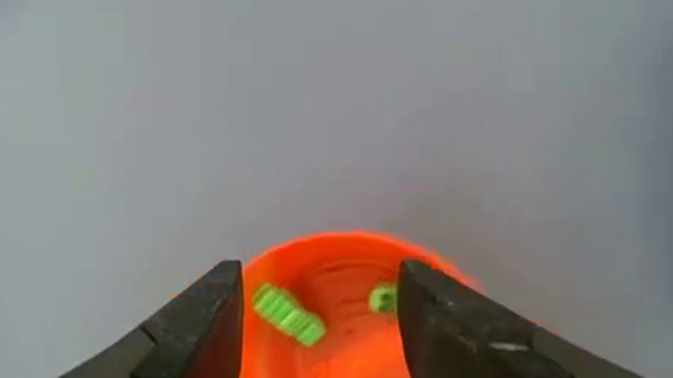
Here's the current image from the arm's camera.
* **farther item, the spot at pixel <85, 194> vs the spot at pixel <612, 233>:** the spot at pixel <85, 194>
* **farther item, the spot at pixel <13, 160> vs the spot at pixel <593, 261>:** the spot at pixel <13, 160>
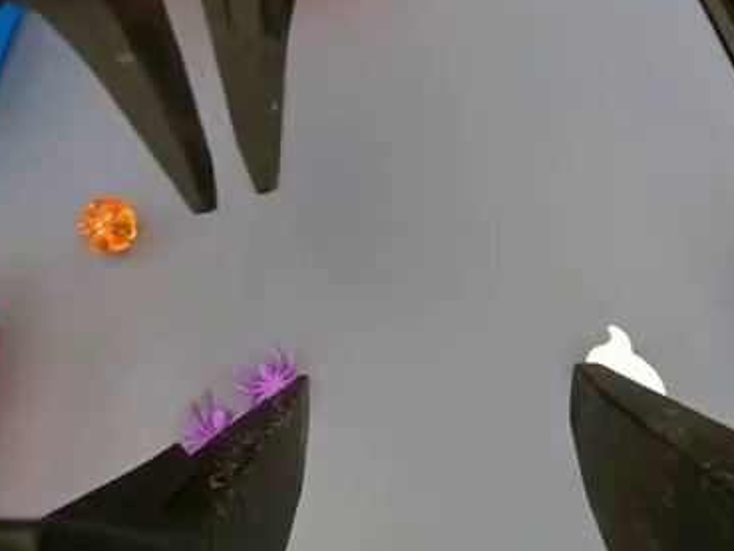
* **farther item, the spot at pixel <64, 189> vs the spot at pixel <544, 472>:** the spot at pixel <64, 189>
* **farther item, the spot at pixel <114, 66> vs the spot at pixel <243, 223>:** the spot at pixel <243, 223>
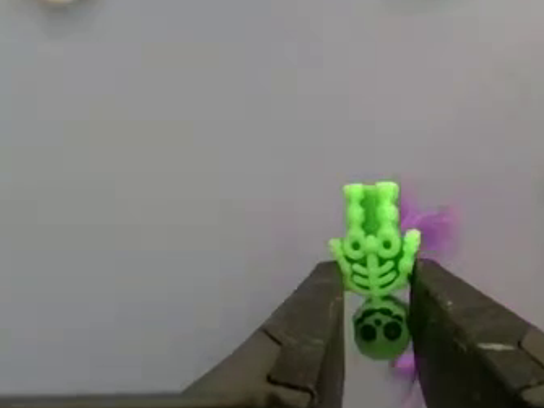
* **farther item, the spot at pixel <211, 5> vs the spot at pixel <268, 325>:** the spot at pixel <211, 5>
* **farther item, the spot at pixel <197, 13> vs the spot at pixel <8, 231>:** the spot at pixel <197, 13>
